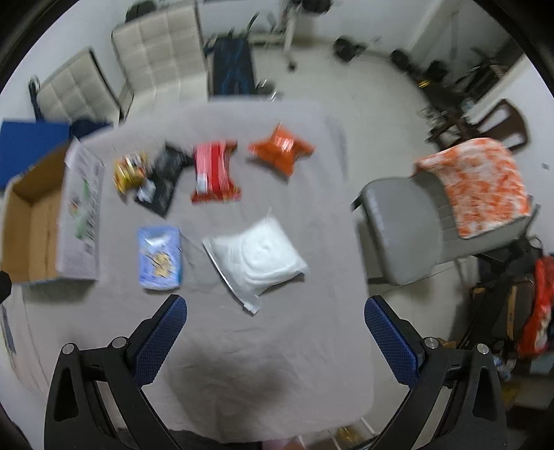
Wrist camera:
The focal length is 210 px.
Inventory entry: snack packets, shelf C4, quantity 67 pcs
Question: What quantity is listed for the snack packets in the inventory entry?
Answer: The entry lists 67 pcs.

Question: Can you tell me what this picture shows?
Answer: Several small colourful packs and a white item lie on a pale table, with an open cardboard box on the left, chairs around it and two dark gripper fingers at the bottom.

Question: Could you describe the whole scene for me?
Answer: A light-coloured table holds a handful of small packs in colours such as red, orange, blue and black, along with a white item near the middle. An open box sits at the left edge, and a grey chair with an orange patterned cloth over it stands on the right. Two blue-tipped gripper fingers reach in from the bottom, and the floor and other furniture are visible behind the table.

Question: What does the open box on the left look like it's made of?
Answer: It looks like it's made of cardboard.

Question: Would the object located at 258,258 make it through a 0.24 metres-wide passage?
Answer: yes

